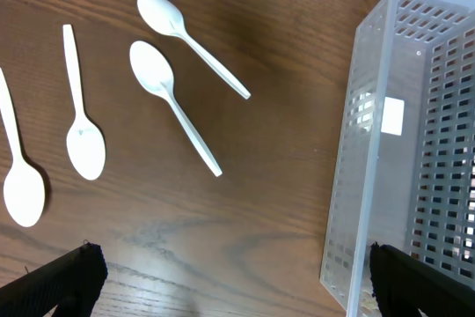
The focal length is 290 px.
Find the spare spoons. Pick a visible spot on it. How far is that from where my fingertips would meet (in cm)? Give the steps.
Where the fingertips would meet: pixel (231, 260), depth ≈ 9.5 cm
Spare spoons: pixel (83, 132), depth ≈ 30.1 cm
Ahead = object depth − fingertip depth = 30.1 − 9.5 = 20.6 cm
Right of the fingertips ≈ -15.9 cm
Down from the fingertips ≈ -6.2 cm
Straight-line distance = √(ahead² + right² + down²) = √(20.6² + (-15.9)² + (-6.2)²) = 26.8 cm
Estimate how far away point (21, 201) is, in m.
0.288
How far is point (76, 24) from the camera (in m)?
0.310
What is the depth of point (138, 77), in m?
0.310
